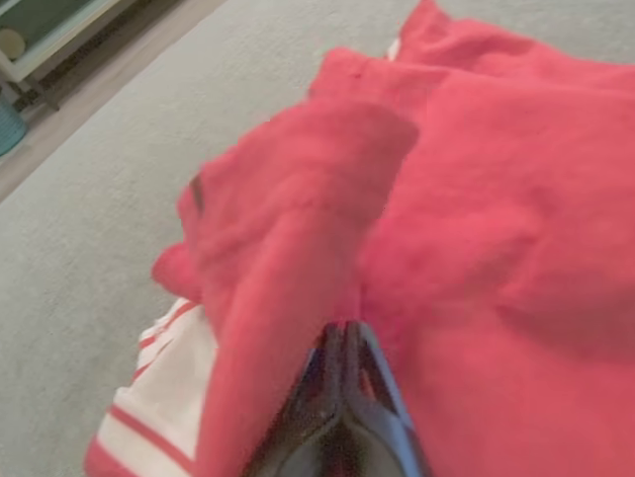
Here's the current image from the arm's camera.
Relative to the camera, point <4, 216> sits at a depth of four hundred seventeen millimetres.
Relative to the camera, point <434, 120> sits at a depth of one hundred thirty-eight millimetres.
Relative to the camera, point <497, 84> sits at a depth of one hundred thirty-one millimetres.
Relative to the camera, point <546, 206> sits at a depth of one hundred four millimetres.
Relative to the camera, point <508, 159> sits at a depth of one hundred fifteen millimetres.
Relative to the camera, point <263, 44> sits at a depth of three hundred sixty-one millimetres.
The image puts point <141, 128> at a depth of three hundred seventy-two millimetres.
